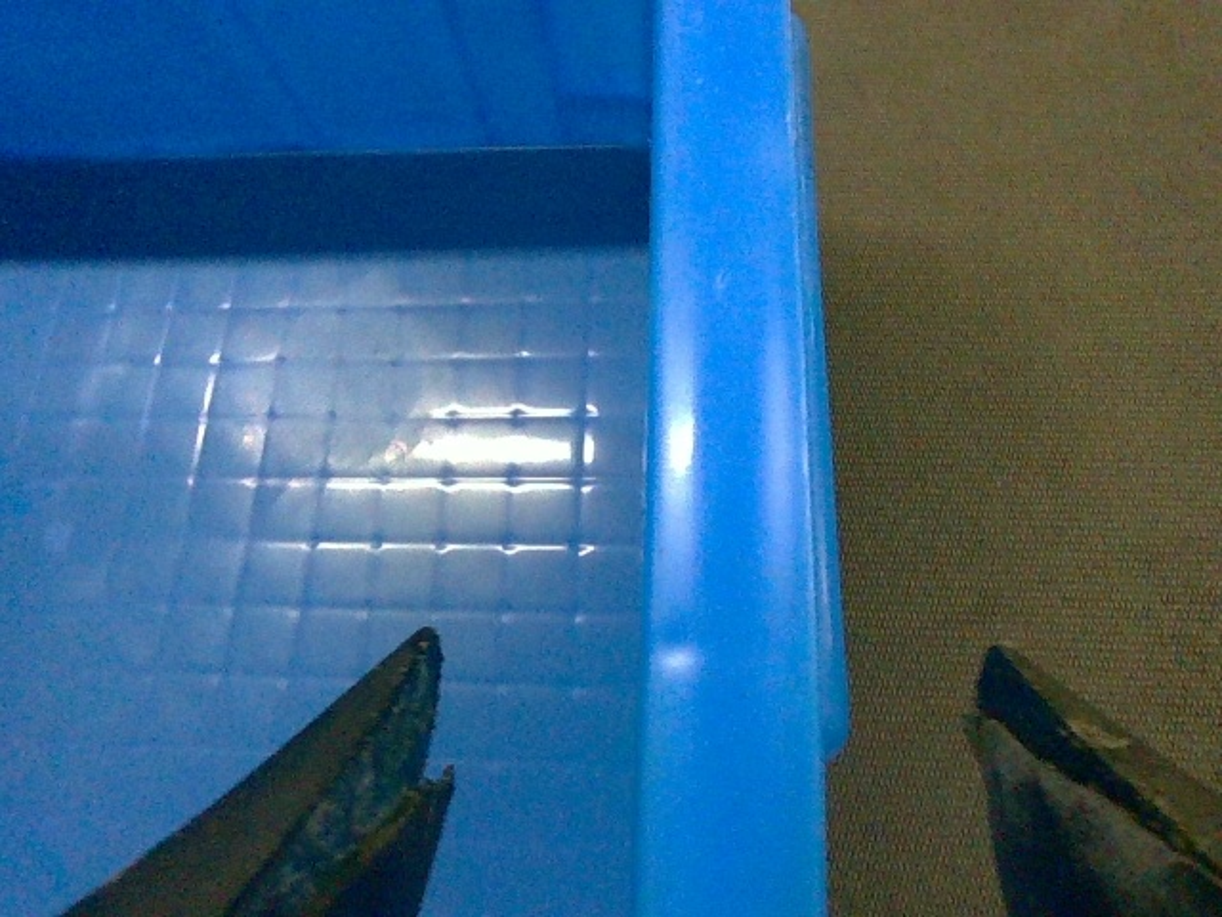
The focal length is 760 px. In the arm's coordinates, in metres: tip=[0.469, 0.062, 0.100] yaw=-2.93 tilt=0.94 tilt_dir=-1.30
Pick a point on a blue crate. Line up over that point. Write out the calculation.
Blue crate: at (468, 367)
Where the gripper would land: (691, 645)
Error right in the image: about -0.073 m
Error up in the image: about 0.114 m
Image right, in the arm's axes = (cos(yaw), sin(yaw)) = (cos(-2.93), sin(-2.93)) = (-0.978, -0.210)
Image up, in the arm's axes = (-sin(yaw), cos(yaw)) = (0.210, -0.978)
Move = error right * image right + error up * image up = -0.073 * (-0.978, -0.210) + 0.114 * (0.210, -0.978) = (0.095, -0.096) m
Target = tip + move = (0.469, 0.062) + (0.095, -0.096) = (0.564, -0.034) m
Length of the move = sqrt(0.095^2 + (-0.096)^2) = 0.135 m
Lined up before the move (within 0.02 m)? 0.135 >= 0.02, so no
